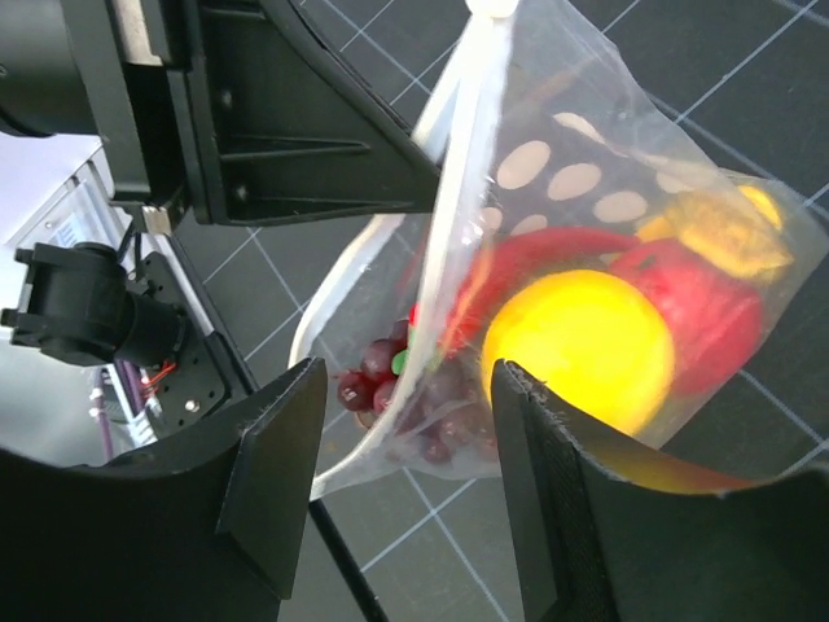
If the image is given a quarter turn clockwise, would the round yellow fruit at (579, 329) end up above or below the red fruit at (355, 389)?
Answer:
below
Suppose a caption reads 'the red fruit at (355, 389) appears on the right side of the round yellow fruit at (579, 329)'. Is the caption in error?
Answer:
yes
